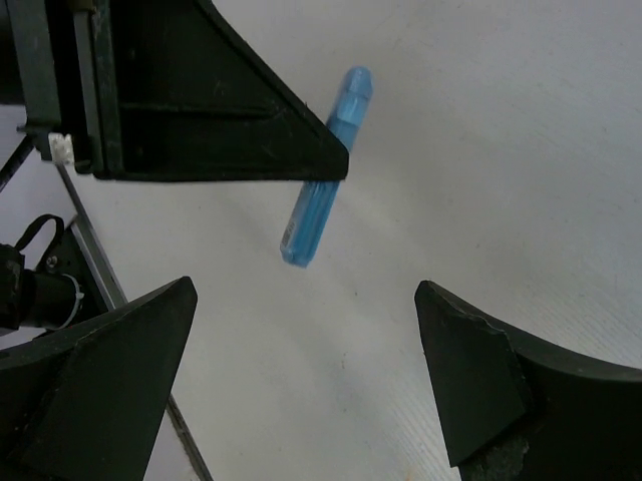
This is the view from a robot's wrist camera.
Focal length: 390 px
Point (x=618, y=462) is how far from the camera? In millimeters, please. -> 55 mm
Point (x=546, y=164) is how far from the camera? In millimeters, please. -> 278 mm
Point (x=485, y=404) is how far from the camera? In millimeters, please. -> 91 mm
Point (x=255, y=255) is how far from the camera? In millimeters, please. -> 371 mm
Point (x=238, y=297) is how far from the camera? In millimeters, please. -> 368 mm
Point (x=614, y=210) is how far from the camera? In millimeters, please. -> 253 mm
